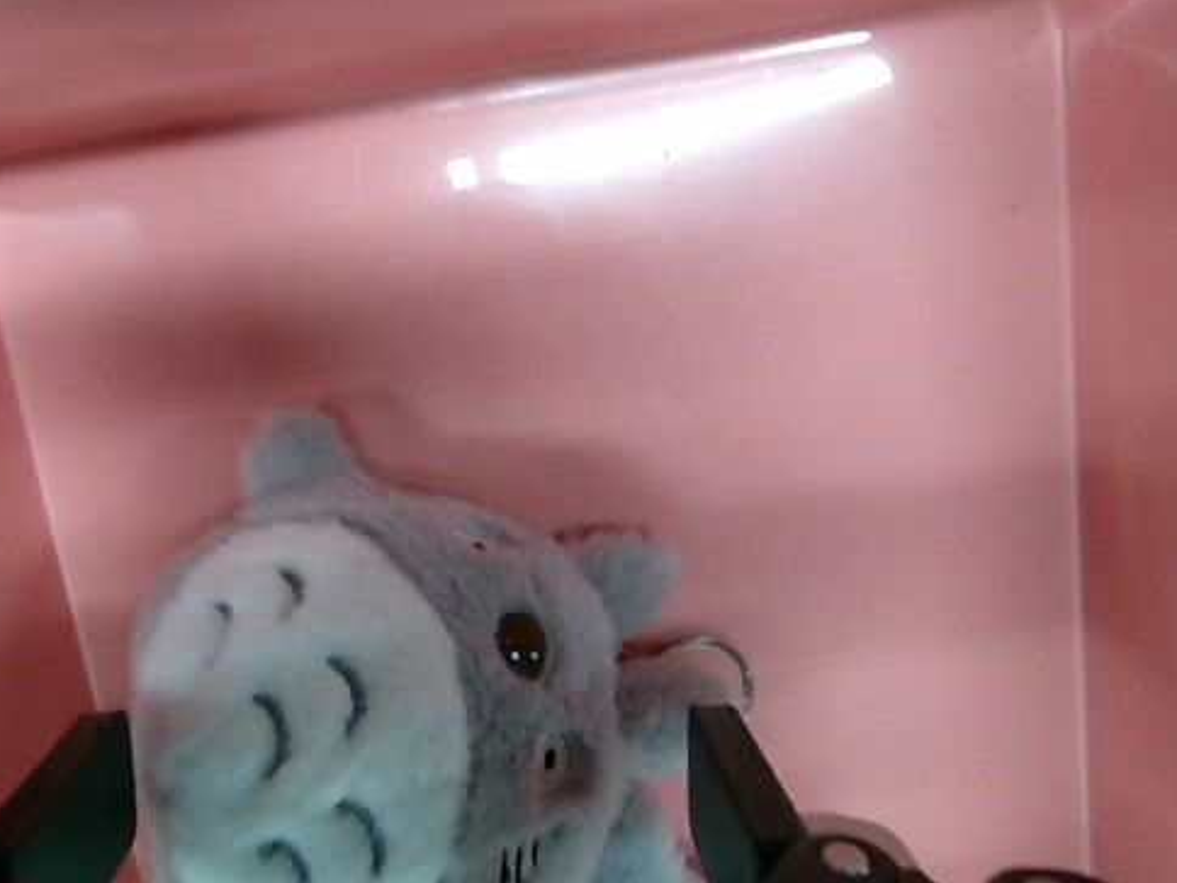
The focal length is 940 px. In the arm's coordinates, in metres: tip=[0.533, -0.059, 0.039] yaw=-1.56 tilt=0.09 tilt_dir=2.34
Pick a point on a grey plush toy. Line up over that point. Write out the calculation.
Grey plush toy: at (397, 730)
Spot straight below the gripper: (410, 725)
Offset right in the picture ~ 0.002 m
Offset up in the picture ~ 0.015 m
Picture right, in the arm's axes = (cos(yaw), sin(yaw)) = (cos(-1.56), sin(-1.56)) = (0.011, -1.000)
Picture up, in the arm's axes = (-sin(yaw), cos(yaw)) = (1.000, 0.011)
Move = offset right * picture right + offset up * picture up = 0.002 * (0.011, -1.000) + 0.015 * (1.000, 0.011) = (0.015, -0.002) m
Target = tip + move = (0.533, -0.059) + (0.015, -0.002) = (0.548, -0.061) m
Distance to move = sqrt(0.015**2 + (-0.002)**2) = 0.015 m
Lined up to begin with (within 0.02 m)? 0.015 < 0.02, so yes
